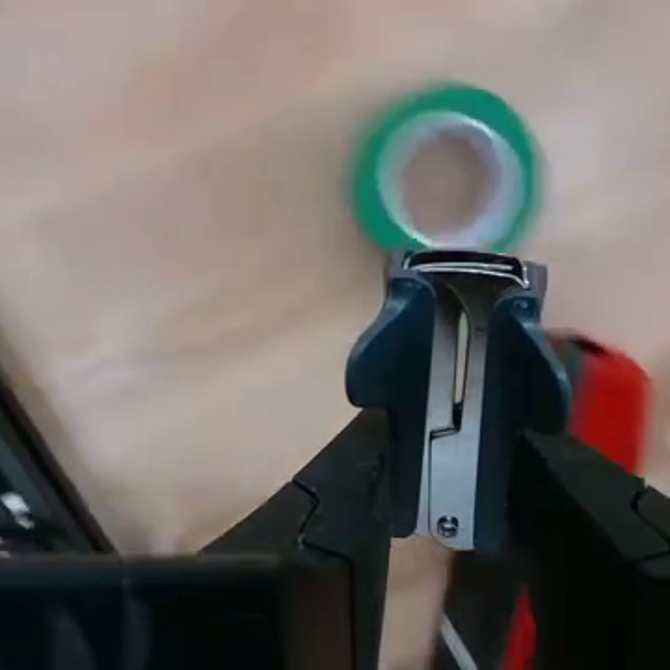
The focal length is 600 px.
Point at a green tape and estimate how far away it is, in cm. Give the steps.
Pixel: (464, 108)
Endpoints: (354, 166), (537, 169)
Size in pixels = √((537 − 354)² + (169 − 166)²) = 183 px
True size ≈ 5.9 cm
Depth = focal length × true size / size in pixels = 600 × 5.9 / 183 = 19.3 cm
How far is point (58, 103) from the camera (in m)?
0.187
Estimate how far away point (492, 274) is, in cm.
10.1
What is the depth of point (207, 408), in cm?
21.9
